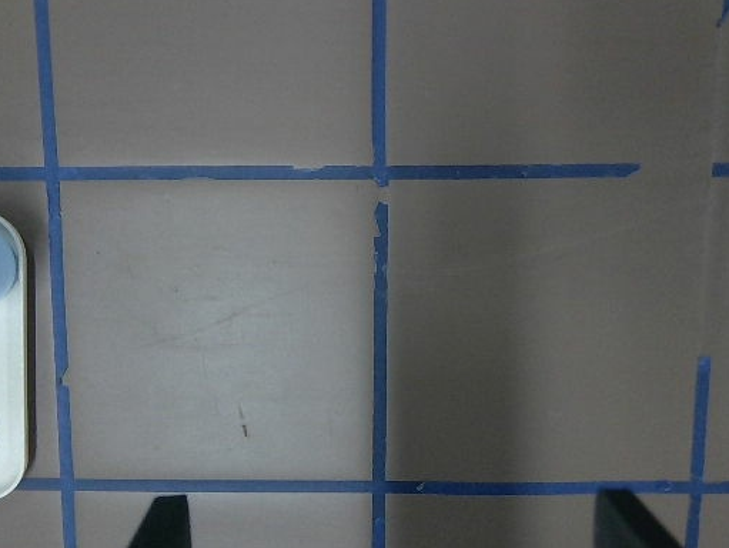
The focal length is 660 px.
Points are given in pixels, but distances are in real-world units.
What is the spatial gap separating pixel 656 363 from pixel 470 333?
14.1cm

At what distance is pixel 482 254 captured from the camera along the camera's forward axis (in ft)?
1.606

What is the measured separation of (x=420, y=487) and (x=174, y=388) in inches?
7.98

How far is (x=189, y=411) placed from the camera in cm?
50.2

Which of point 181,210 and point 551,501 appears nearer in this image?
point 181,210

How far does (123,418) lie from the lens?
50.2cm

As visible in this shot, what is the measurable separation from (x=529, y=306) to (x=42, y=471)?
0.395 meters

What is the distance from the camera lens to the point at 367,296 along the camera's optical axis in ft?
1.616

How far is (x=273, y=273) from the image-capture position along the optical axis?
1.606ft

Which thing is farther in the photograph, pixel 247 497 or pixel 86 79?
pixel 247 497

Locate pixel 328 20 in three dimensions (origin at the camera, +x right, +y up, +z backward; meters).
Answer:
(-0.025, 0.179, -0.466)

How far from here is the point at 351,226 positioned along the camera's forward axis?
48.5cm

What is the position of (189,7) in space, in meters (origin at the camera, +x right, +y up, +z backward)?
(-0.124, 0.189, -0.463)

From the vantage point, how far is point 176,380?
49.9 centimetres

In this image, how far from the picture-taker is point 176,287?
0.489 metres

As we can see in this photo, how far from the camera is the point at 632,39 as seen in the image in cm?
47.1

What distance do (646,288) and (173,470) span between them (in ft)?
1.254

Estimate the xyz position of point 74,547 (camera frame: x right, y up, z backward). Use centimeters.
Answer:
(-22.9, -21.6, -51.5)

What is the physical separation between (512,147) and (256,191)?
0.188 m

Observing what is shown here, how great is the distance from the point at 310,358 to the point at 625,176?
266mm

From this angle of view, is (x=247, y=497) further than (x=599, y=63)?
Yes
